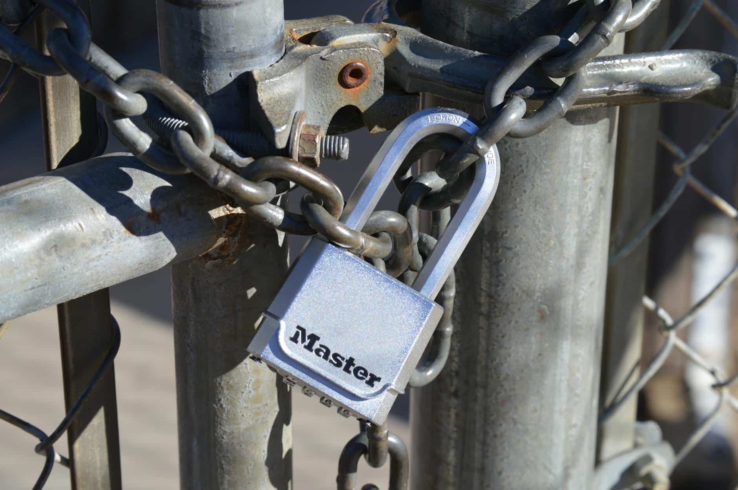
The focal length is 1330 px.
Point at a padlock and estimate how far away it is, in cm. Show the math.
Pixel: (364, 302)
Edges: (311, 392), (466, 114)
Size in pixels = sqrt((466 - 311)^2 + (392 - 114)^2) = 318 px
Real size ≈ 11.5 cm
Distance from the camera = focal length * real size / size in pixels = 1330 * 11.5 / 318 = 48.1 cm
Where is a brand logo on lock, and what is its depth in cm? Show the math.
Pixel: (333, 356)
Edges: (295, 333), (375, 382)
Size in pixels = sqrt((375 - 295)^2 + (382 - 333)^2) = 94 px
Real size ≈ 3.4 cm
Distance from the camera = focal length * real size / size in pixels = 1330 * 3.4 / 94 = 48.1 cm
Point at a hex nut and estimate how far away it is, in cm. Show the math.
Pixel: (309, 145)
Edges: (309, 166), (310, 124)
Size in pixels = sqrt((310 - 309)^2 + (166 - 124)^2) = 42 px
Real size ≈ 1.5 cm
Distance from the camera = focal length * real size / size in pixels = 1330 * 1.5 / 42 = 47.5 cm
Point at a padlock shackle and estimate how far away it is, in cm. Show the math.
Pixel: (465, 208)
Edges: (421, 110), (437, 293)
Size in pixels = sqrt((437 - 421)^2 + (293 - 110)^2) = 184 px
Real size ≈ 6.7 cm
Distance from the camera = focal length * real size / size in pixels = 1330 * 6.7 / 184 = 48.4 cm
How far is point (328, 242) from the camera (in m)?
0.47
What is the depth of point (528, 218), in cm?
54.7
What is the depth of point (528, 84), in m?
0.49
